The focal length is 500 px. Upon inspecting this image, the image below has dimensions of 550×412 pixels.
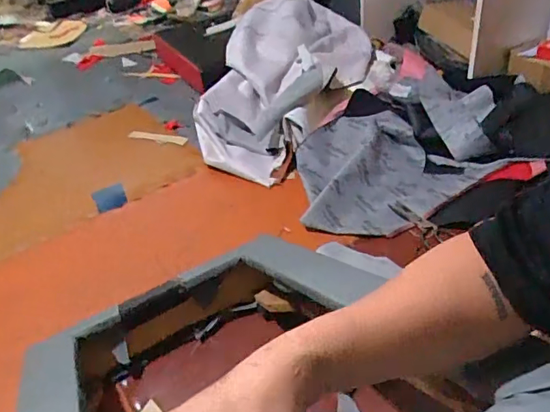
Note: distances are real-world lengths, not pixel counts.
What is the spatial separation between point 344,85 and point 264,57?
0.759 feet

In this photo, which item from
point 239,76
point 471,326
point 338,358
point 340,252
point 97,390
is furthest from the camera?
point 239,76

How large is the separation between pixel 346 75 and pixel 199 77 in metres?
0.42

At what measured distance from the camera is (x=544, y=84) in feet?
4.14

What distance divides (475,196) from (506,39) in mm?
591

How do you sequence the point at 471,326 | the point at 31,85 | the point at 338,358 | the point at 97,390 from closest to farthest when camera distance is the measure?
1. the point at 338,358
2. the point at 471,326
3. the point at 97,390
4. the point at 31,85

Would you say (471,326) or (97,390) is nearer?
(471,326)

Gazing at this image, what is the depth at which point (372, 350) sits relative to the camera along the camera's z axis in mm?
320

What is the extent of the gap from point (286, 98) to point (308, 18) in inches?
11.54

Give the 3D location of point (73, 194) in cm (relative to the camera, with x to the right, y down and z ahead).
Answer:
(-45.6, -2.4, 117.8)

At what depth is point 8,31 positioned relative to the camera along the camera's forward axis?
2096mm

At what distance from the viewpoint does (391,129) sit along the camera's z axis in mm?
1233

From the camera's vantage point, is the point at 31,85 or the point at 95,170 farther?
the point at 31,85

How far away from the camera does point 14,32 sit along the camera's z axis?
210.7cm

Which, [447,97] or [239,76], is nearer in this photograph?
[447,97]

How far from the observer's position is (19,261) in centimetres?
108.8

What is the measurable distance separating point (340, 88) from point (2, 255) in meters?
0.89

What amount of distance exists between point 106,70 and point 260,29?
0.66 metres

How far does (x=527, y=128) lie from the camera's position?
125.4 centimetres

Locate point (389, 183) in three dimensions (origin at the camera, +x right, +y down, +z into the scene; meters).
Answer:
(0.263, -0.050, 1.137)

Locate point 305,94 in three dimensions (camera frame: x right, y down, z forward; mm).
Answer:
(79, -283, 1298)

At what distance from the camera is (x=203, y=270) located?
84.4 centimetres

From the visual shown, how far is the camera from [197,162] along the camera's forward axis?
1.30 m
